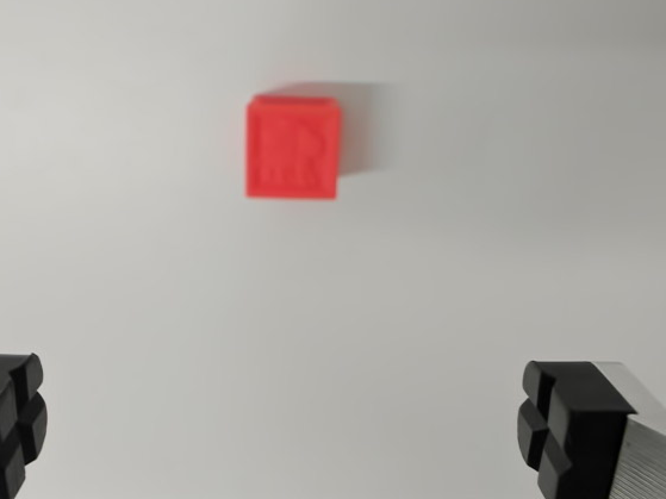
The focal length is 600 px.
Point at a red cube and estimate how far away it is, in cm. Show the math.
Pixel: (293, 132)
Endpoints: (246, 146), (338, 148)
Size in the image = √((338 − 246)² + (148 − 146)²) = 92 px
Physical size ≈ 5.3 cm
Depth = focal length × physical size ÷ size in the image = 600 × 5.3 ÷ 92 = 34.6 cm
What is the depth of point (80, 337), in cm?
43.7
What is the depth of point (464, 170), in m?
0.40
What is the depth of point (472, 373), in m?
0.44
